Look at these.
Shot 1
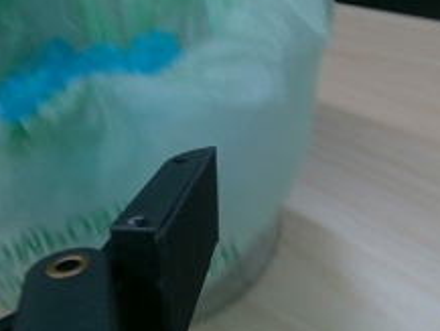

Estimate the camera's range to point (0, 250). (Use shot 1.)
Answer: 179 millimetres
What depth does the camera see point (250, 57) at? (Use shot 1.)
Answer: 176 millimetres
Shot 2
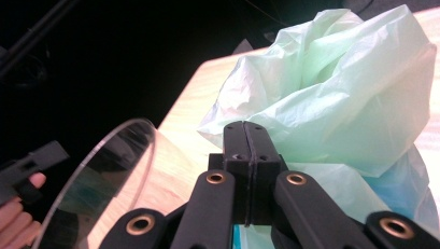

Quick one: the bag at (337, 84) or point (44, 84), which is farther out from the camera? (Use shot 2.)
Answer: Point (44, 84)
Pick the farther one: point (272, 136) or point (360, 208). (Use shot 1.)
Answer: Point (360, 208)
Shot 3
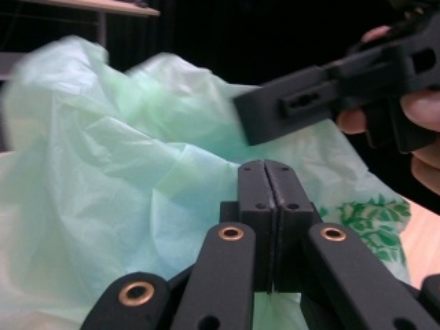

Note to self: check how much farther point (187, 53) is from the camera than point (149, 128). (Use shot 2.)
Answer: 1033 millimetres
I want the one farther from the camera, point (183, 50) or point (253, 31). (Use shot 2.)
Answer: Point (253, 31)
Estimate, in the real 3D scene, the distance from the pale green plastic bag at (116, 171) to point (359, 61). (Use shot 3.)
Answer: 121 millimetres
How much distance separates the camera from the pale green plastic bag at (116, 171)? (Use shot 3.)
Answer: 151 millimetres
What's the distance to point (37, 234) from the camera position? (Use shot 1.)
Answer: 176 millimetres
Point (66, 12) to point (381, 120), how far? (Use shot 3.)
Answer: 2446 millimetres
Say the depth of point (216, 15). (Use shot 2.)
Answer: 1376 millimetres
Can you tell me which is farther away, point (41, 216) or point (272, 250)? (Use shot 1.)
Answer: Point (272, 250)
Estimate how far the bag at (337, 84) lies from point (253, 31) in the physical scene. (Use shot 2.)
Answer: 1534 millimetres
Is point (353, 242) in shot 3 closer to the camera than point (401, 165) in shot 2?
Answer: Yes
